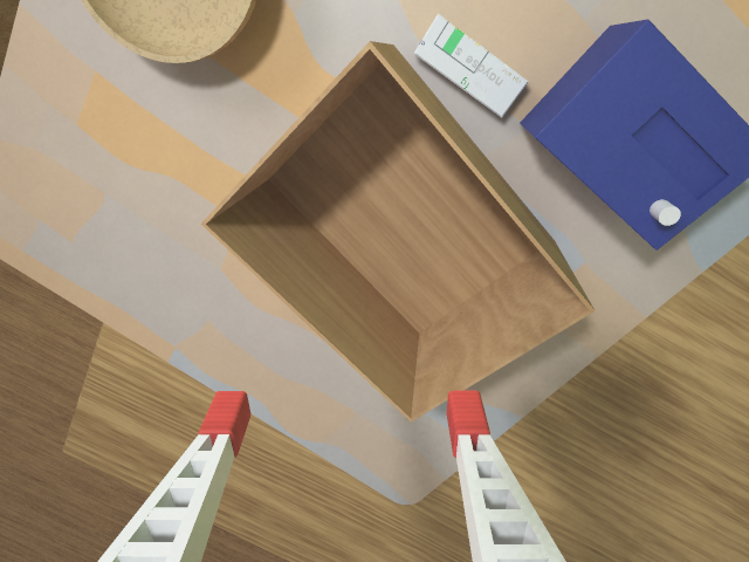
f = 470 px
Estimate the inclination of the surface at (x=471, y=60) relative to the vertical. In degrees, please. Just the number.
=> 90
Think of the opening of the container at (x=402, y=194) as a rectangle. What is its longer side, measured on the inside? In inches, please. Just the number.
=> 5.6
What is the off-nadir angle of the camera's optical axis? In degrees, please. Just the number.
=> 27
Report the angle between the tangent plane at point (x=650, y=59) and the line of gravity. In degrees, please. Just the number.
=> 90
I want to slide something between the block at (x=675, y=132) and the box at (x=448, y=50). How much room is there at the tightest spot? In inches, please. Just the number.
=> 0.5
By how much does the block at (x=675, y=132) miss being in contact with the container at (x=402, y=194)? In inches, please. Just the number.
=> 1.0
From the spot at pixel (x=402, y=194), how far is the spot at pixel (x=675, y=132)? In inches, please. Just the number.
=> 5.5
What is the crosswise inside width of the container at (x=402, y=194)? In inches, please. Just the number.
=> 4.1
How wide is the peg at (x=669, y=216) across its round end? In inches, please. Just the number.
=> 0.4
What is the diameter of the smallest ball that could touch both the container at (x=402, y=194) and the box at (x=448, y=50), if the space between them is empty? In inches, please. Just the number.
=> 0.2
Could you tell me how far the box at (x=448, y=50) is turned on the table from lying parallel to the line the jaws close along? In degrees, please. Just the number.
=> 34
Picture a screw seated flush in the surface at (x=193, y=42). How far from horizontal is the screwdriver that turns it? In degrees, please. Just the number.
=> 43
